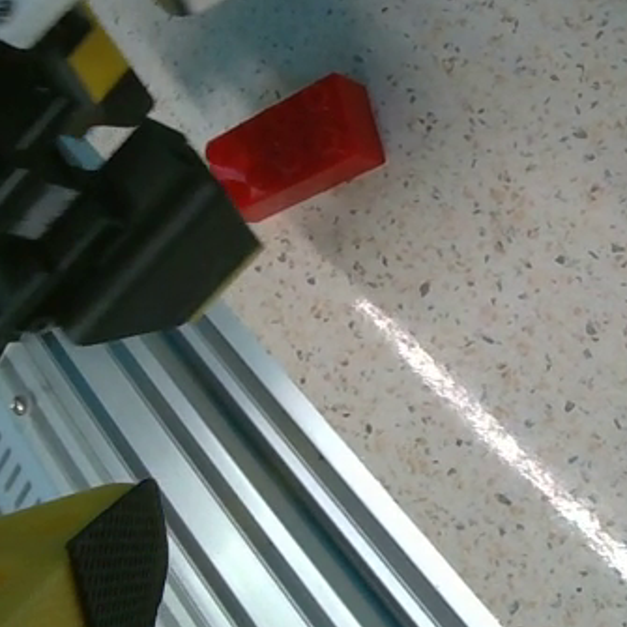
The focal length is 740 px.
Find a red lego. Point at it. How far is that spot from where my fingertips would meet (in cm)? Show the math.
Where the fingertips would meet: at (417, 519), depth ~ 9.3 cm
Red lego: at (315, 141), depth ~ 25.1 cm
Forward = object depth - fingertip depth = 25.1 - 9.3 = 15.8 cm
Right of the fingertips ~ -3.3 cm
Down from the fingertips ~ -7.1 cm
Straight-line distance = sqrt(forward**2 + right**2 + down**2) = sqrt(15.8**2 + (-3.3)**2 + (-7.1)**2) = 17.6 cm
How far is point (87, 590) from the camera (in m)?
0.072
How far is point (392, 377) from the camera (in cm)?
25.6
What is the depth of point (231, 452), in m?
0.291
